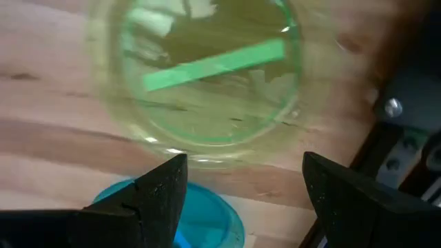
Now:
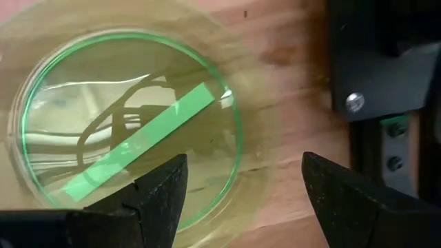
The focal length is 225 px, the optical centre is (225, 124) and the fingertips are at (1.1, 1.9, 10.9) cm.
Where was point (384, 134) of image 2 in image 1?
[399, 143]
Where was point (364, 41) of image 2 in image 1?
[435, 60]
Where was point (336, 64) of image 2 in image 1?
[398, 69]
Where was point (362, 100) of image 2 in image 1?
[400, 108]
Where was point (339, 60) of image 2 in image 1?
[405, 69]
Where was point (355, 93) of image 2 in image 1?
[396, 99]
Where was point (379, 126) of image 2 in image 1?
[400, 134]
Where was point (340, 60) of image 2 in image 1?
[407, 69]
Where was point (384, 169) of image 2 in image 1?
[383, 165]
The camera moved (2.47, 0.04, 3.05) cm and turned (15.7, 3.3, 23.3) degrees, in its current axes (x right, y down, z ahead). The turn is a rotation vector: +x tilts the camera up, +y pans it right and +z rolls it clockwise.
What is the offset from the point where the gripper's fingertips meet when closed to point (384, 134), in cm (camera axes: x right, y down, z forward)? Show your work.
In image 1: (399, 143)
Lens distortion: small
Without the rotation = (399, 143) rotated by (-15.7, -3.3, -23.3) degrees = (388, 136)
Disparity in x = 388 - 384 = 4 px, too small to triangulate
Estimated depth: about 14.0 cm
Right of the camera = (x - centre x) * depth / focal length = (384 - 225) * 14.0 / 225 = 9.9 cm
Down from the camera = (y - centre y) * depth / focal length = (134 - 124) * 14.0 / 225 = 0.6 cm
From the fingertips = (right, down, depth) - fingertips = (9.9, 0.6, 14.0) - (1.1, 1.9, 10.9) = (8.8, -1.3, 3.1) cm
Between the fingers? no
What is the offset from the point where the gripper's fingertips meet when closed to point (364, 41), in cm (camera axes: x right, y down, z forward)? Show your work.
In image 1: (435, 60)
Lens distortion: small
Without the rotation = (435, 60) rotated by (-15.7, -3.3, -23.3) degrees = (372, 58)
Disparity in y = 58 - 41 = 17 px
Pixels from centre = 58 - 124 = -66 px
Depth = (focal length * move down - pixels from centre * move ahead) / disparity = (225 * 0.04 - (-66) * 3.05) / 17 = (9 - (-201.3)) / 17 = 210.3 / 17 = 12.4 cm
Right of the camera = (x - centre x) * depth / focal length = (364 - 225) * 12.4 / 225 = 7.7 cm
Down from the camera = (y - centre y) * depth / focal length = (41 - 124) * 12.4 / 225 = -4.6 cm
From the fingertips = (right, down, depth) - fingertips = (7.7, -4.6, 12.4) - (1.1, 1.9, 10.9) = (6.6, -6.5, 1.5) cm
Between the fingers? no
